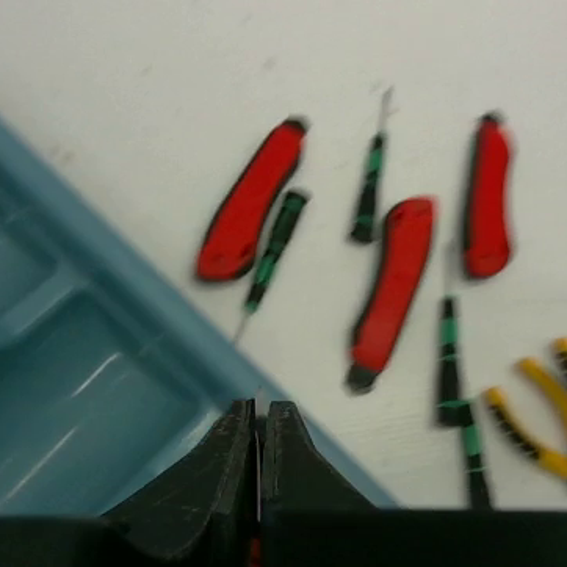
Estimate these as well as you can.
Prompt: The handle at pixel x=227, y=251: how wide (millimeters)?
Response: It measures about 31mm.

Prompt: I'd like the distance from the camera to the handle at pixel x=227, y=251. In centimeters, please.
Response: 41.8cm or so.

